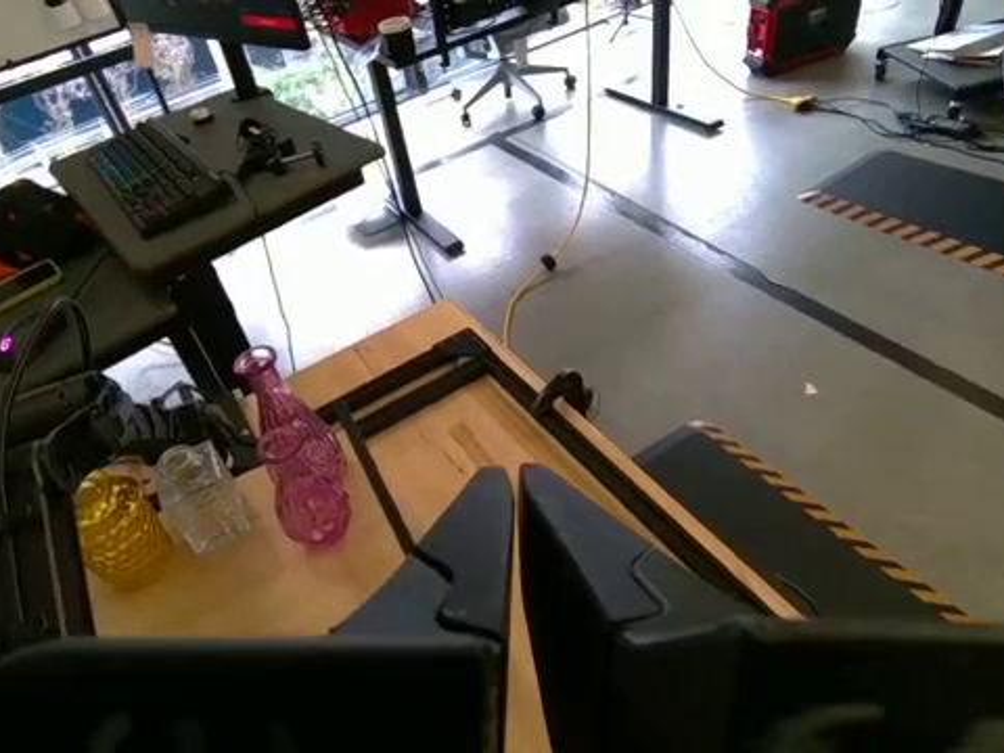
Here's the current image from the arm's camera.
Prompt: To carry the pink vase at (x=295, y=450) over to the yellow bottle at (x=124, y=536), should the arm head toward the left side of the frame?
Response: yes

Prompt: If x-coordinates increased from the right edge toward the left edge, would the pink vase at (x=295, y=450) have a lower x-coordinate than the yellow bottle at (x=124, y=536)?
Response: yes

